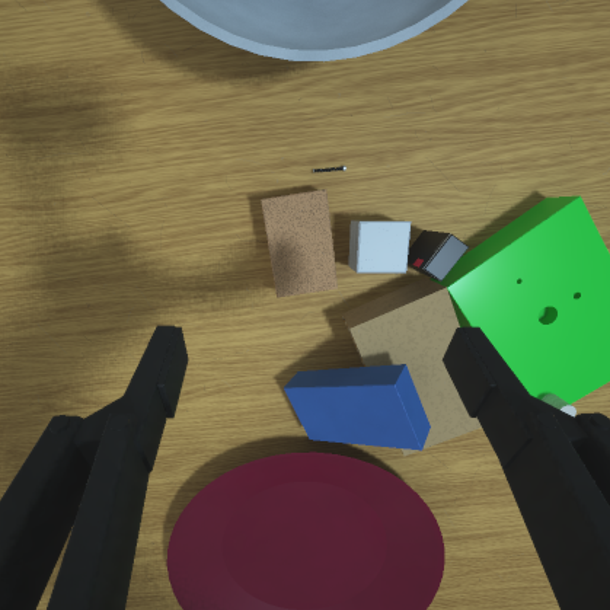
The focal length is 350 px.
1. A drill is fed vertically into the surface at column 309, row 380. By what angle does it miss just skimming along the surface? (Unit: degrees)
2
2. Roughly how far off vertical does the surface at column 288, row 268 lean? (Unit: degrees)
90
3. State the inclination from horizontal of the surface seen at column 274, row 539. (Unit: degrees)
0
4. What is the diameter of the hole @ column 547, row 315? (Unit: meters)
0.015
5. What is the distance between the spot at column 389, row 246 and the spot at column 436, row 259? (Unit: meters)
0.033
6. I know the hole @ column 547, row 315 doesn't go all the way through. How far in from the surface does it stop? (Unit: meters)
0.010
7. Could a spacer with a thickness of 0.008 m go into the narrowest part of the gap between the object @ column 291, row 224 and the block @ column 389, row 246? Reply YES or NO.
YES.
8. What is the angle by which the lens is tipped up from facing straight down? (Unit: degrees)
15
